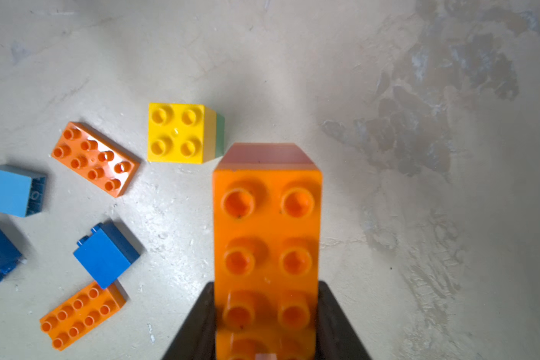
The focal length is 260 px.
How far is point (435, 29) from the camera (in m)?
0.225
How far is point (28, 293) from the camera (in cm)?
22.9
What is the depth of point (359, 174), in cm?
22.9
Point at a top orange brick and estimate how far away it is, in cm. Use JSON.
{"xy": [105, 164], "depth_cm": 21.6}
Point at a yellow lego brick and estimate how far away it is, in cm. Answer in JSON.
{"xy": [181, 128], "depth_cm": 14.8}
